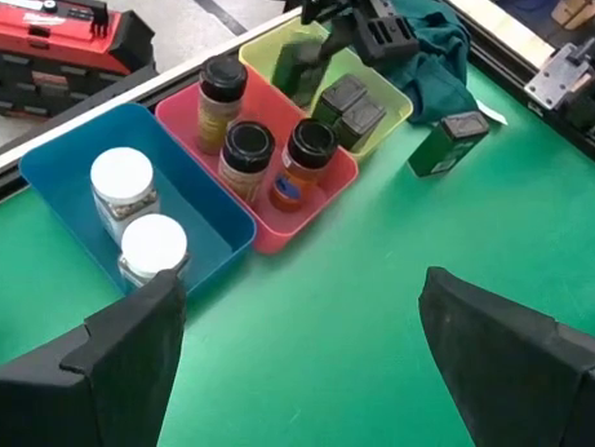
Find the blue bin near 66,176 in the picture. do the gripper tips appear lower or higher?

lower

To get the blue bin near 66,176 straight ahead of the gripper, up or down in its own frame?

down

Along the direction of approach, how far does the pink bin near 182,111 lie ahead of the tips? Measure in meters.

0.362 m

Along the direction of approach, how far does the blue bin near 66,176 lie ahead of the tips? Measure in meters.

0.308 m

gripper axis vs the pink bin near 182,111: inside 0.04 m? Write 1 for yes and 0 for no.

0

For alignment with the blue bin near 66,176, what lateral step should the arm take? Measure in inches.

8.2 in left

